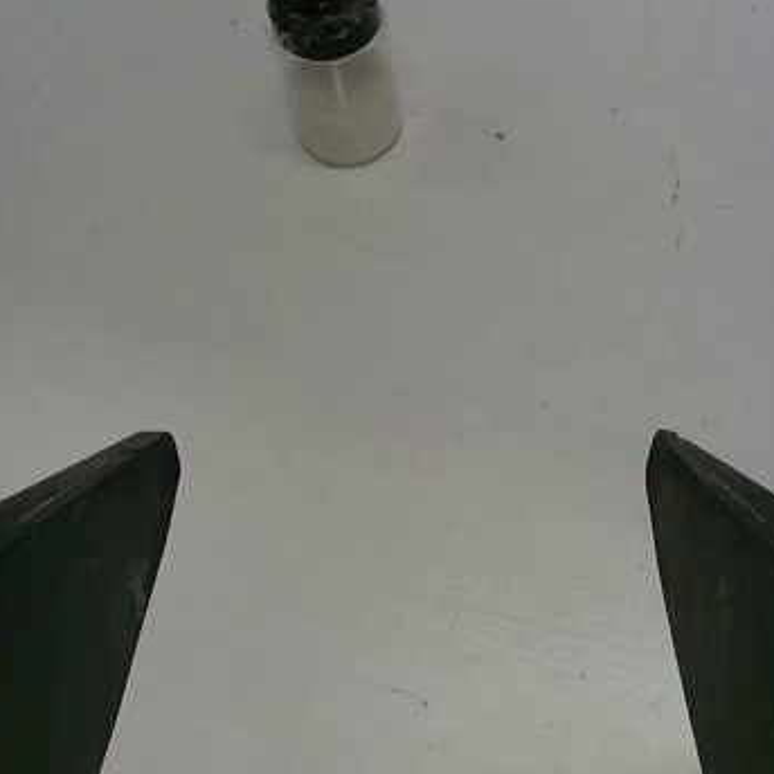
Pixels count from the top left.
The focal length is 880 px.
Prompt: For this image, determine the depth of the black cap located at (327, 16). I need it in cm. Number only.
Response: 44.6

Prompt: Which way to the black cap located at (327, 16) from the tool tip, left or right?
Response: left

